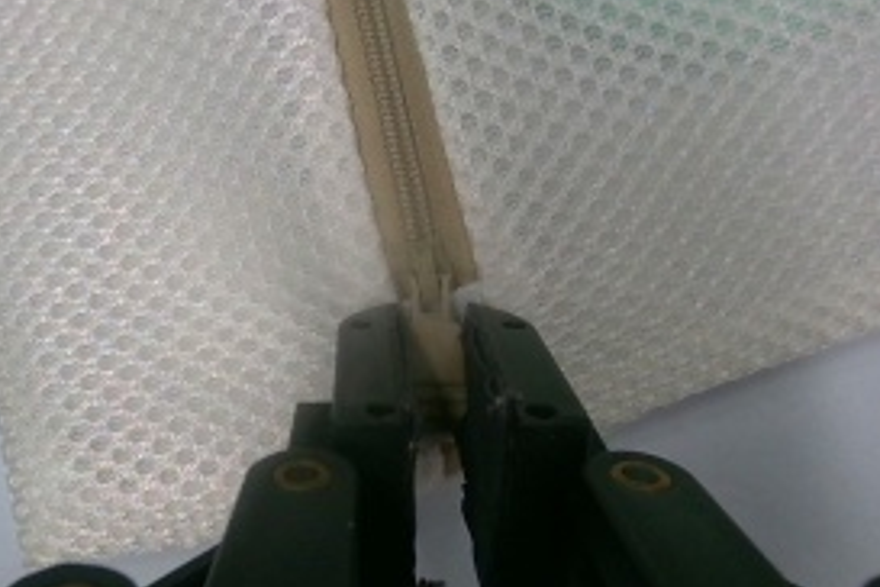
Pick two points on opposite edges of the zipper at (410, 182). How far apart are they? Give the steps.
Real span ≈ 1.2 cm
Opposite edges: (372, 191), (451, 173)
Span in pixels = √((451 - 372)² + (191 - 173)²) = 81 px
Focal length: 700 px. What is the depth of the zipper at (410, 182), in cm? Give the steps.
Distance = focal length × real span / span in pixels = 700 × 1.2 / 81 = 10.4 cm
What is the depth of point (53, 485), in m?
0.116
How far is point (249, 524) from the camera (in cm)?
6.5
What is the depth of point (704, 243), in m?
0.122
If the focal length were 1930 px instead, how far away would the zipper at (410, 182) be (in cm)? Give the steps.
Distance = focal length × real span / span in pixels = 1930 × 1.2 / 81 = 28.6 cm
